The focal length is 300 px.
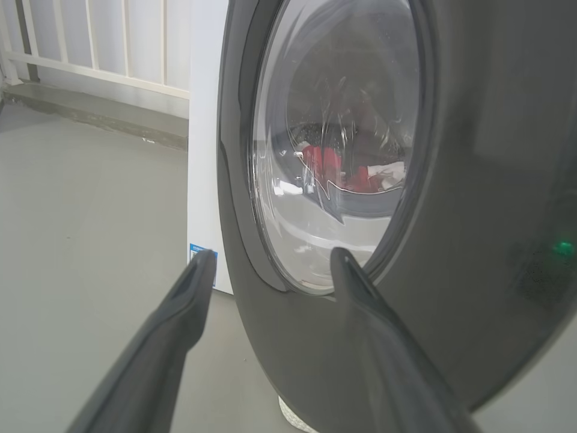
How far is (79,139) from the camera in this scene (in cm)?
121.1

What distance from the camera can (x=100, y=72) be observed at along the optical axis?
1123 mm

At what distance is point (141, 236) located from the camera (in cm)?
80.8

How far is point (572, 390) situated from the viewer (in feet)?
2.153

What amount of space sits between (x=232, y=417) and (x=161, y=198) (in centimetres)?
70.5

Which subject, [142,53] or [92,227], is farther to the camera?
[142,53]

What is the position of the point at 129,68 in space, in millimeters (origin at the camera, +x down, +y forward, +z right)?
(-594, 1109, -639)

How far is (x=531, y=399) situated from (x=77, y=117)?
1.813m

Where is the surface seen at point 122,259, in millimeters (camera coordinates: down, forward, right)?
(112, 733, -430)

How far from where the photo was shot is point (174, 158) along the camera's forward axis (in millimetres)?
1204

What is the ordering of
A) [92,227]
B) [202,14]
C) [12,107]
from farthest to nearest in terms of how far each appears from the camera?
1. [12,107]
2. [92,227]
3. [202,14]

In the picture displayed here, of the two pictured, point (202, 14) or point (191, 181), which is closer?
point (202, 14)

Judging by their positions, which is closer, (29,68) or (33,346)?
(33,346)

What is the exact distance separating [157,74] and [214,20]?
885mm

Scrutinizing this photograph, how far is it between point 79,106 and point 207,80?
1143 millimetres

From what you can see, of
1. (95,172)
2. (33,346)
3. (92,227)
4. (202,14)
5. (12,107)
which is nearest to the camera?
(202,14)

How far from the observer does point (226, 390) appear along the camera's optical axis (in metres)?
0.530

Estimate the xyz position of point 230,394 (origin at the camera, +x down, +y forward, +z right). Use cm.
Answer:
(32.2, 52.6, -10.5)

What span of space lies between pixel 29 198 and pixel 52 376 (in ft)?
2.061

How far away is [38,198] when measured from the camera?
0.849 metres

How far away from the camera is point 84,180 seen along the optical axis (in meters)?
0.974

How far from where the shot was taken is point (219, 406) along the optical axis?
0.506m

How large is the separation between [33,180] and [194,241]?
748 millimetres
